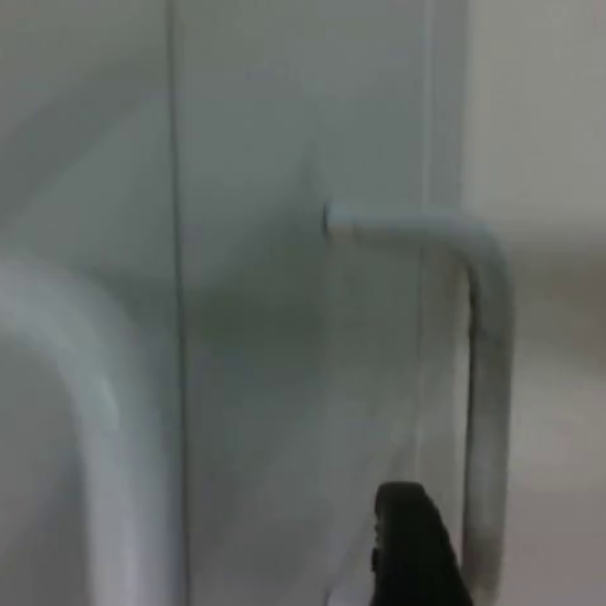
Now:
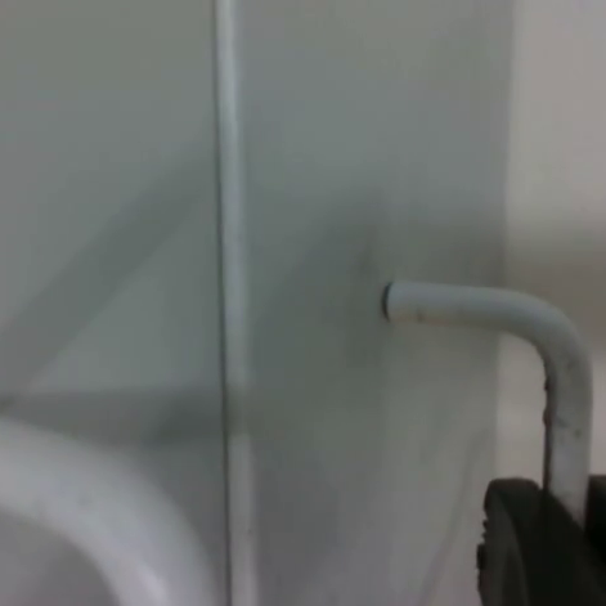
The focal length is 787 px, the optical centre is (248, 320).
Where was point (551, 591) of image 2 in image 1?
on the gripper
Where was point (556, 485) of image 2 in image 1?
moved
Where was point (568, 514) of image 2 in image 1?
on the gripper
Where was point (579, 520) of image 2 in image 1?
on the gripper
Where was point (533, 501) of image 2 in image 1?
on the gripper
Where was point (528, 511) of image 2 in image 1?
on the gripper
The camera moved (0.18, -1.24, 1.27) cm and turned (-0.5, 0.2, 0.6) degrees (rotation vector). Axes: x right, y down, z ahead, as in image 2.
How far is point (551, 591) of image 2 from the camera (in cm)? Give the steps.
Match in image 1: it moves with the camera, so can't triangulate
Estimated depth ≈ 8.6 cm
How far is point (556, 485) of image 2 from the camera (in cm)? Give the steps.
Match in image 1: it moved, so can't triangulate
Estimated depth ≈ 11.5 cm
